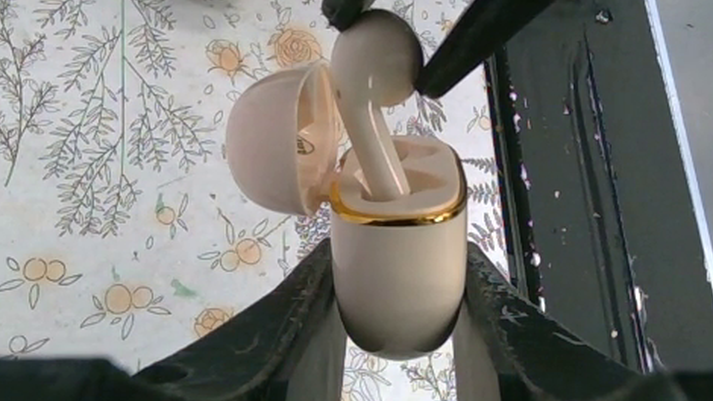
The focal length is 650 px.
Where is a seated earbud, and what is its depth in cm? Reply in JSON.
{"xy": [375, 59], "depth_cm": 10.0}
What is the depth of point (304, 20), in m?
0.367
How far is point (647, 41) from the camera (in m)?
0.448
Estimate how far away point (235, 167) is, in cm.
10.0
